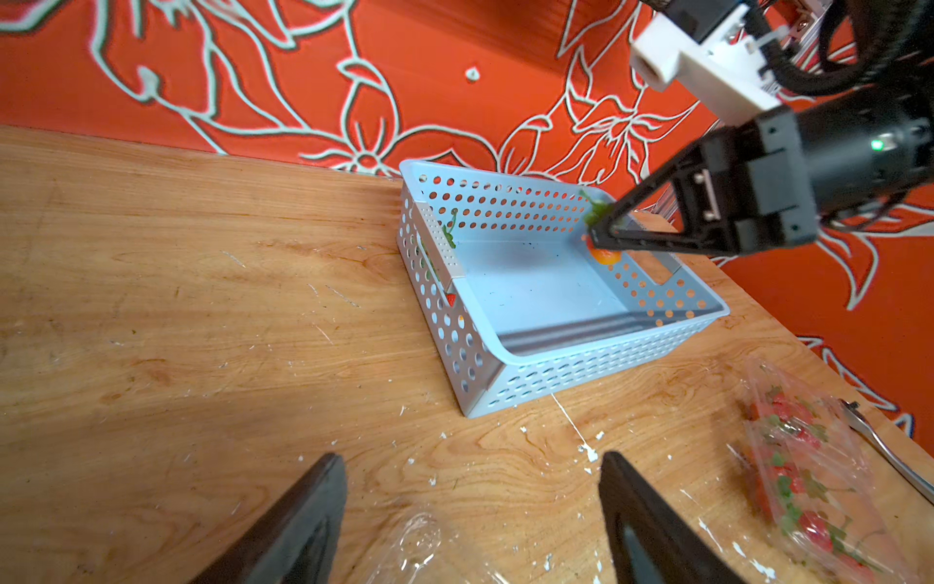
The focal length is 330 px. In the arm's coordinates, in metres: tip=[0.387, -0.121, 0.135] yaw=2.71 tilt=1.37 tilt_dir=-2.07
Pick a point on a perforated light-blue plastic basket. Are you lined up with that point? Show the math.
Perforated light-blue plastic basket: at (552, 319)
Going straight down, the gripper lands at: (396, 571)
Gap right in the image ≈ 0.126 m
Gap up in the image ≈ 0.201 m
Image right, in the arm's axes = (cos(yaw), sin(yaw)) = (cos(2.71), sin(2.71)) = (-0.908, 0.418)
Image up, in the arm's axes = (-sin(yaw), cos(yaw)) = (-0.418, -0.908)
Move = gap right × image right + gap up × image up = 0.126 × (-0.908, 0.418) + 0.201 × (-0.418, -0.908) = (-0.198, -0.130) m
New position = tip + move = (0.387, -0.121) + (-0.198, -0.130) = (0.189, -0.251) m
Distance to move = √((-0.198)² + (-0.130)²) = 0.237 m
Lined up (within 0.02 m)? 0.237 ≥ 0.02, so no
